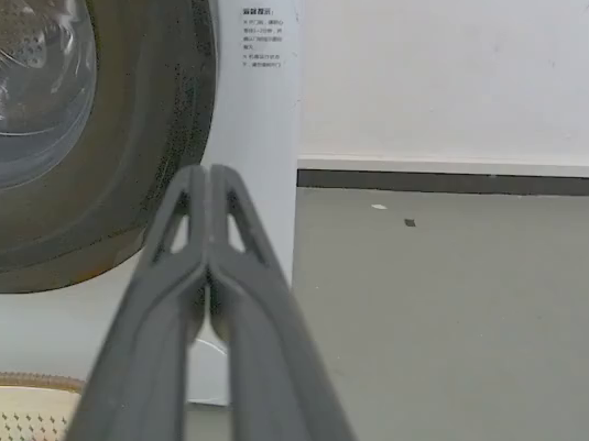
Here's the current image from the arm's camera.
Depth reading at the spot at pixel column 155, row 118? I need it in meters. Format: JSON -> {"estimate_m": 0.390}
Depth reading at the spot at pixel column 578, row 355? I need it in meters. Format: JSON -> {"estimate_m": 0.803}
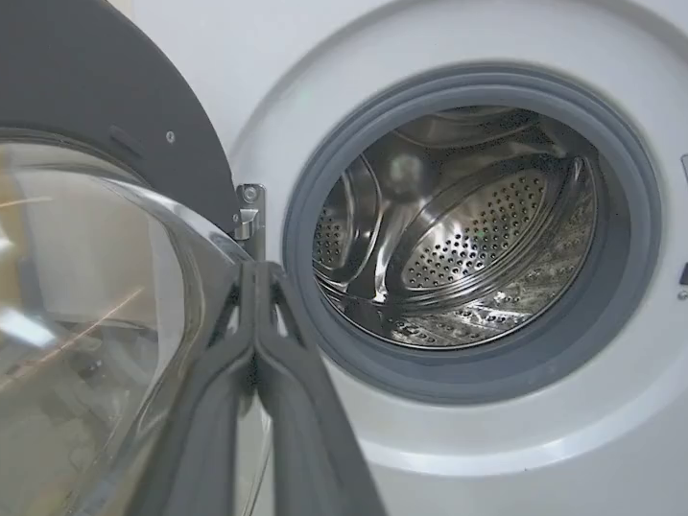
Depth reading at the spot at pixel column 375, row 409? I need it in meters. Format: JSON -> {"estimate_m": 0.535}
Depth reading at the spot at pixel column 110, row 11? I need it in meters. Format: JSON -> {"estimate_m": 0.219}
